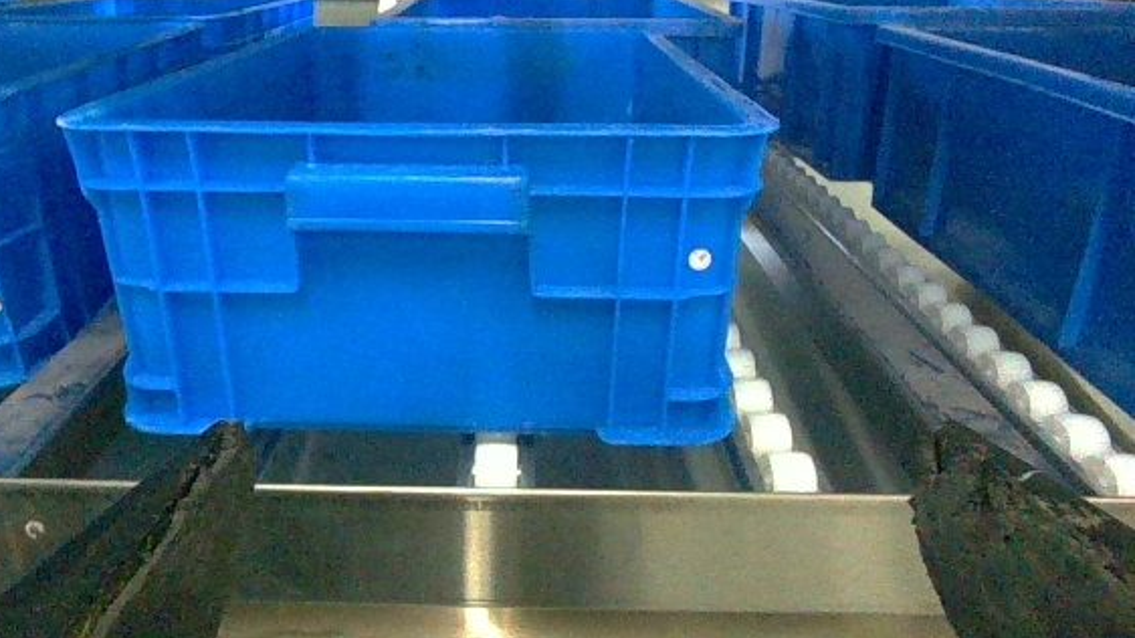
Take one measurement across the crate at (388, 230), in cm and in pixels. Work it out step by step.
Actual size ≈ 29.1 cm
Opposite edges: (101, 224), (737, 239)
Size in the image = √((737 - 101)² + (239 - 224)²) = 636 px
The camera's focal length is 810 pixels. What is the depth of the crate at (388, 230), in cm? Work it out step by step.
Distance = focal length × actual size / size in the image = 810 × 29.1 / 636 = 37.1 cm
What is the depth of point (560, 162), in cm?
34.6
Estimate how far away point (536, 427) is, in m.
0.413
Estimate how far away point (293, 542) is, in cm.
35.8
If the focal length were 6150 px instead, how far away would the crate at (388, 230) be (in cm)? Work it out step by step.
Distance = focal length × actual size / size in the image = 6150 × 29.1 / 636 = 281.4 cm
